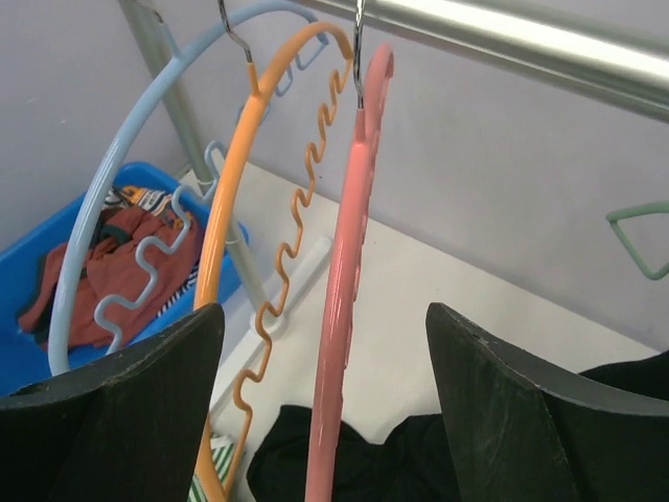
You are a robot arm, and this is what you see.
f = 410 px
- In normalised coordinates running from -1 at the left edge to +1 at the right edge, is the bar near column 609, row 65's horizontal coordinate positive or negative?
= positive
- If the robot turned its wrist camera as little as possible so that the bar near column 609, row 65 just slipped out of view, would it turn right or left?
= left
